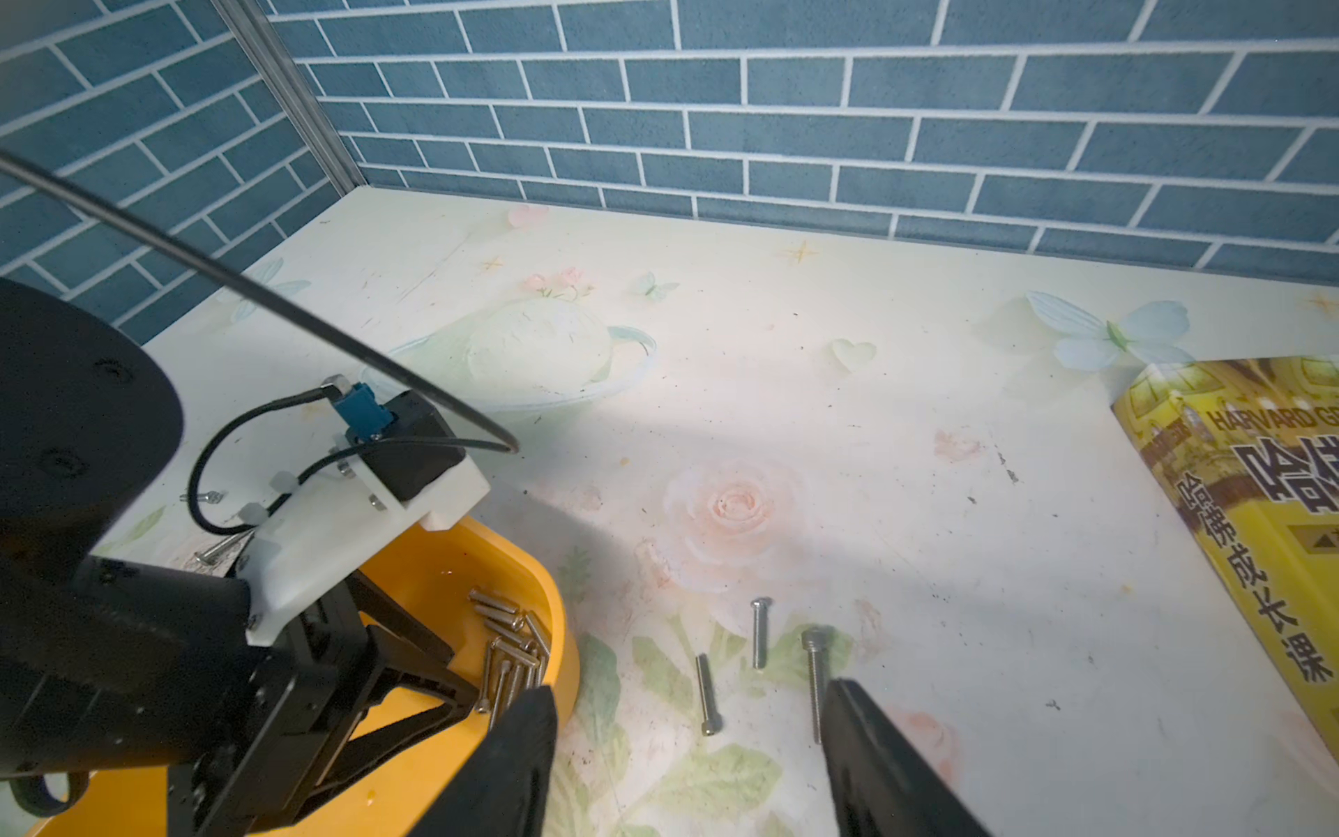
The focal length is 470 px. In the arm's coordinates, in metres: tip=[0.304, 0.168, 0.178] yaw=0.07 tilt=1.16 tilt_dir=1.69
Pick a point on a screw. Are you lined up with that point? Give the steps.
Screw: pixel (816, 637)
Spot straight below the gripper: (724, 788)
Error right in the image: about 0.053 m
Error up in the image: about 0.062 m
Image right, in the arm's axes = (cos(yaw), sin(yaw)) = (cos(0.07), sin(0.07)) = (0.998, 0.070)
Image up, in the arm's axes = (-sin(yaw), cos(yaw)) = (-0.070, 0.998)
Move = error right * image right + error up * image up = 0.053 * (0.998, 0.070) + 0.062 * (-0.070, 0.998) = (0.049, 0.066) m
New position = tip + move = (0.304, 0.168) + (0.049, 0.066) = (0.353, 0.234) m
Distance to move = sqrt(0.049^2 + 0.066^2) = 0.082 m
Lined up (within 0.02 m)? 0.082 >= 0.02, so no
